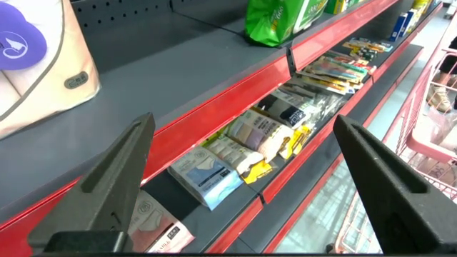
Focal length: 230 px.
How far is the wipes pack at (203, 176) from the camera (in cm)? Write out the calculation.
Physical size ≈ 12.6 cm
Opposite edges: (190, 191), (220, 159)
Size in the image = √((220 − 190)² + (191 − 159)²) = 44 px
Depth = focal length × physical size ÷ size in the image = 230 × 12.6 ÷ 44 = 65.9 cm
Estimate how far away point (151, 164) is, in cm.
24.4
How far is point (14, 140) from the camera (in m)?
0.24
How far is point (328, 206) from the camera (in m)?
1.18
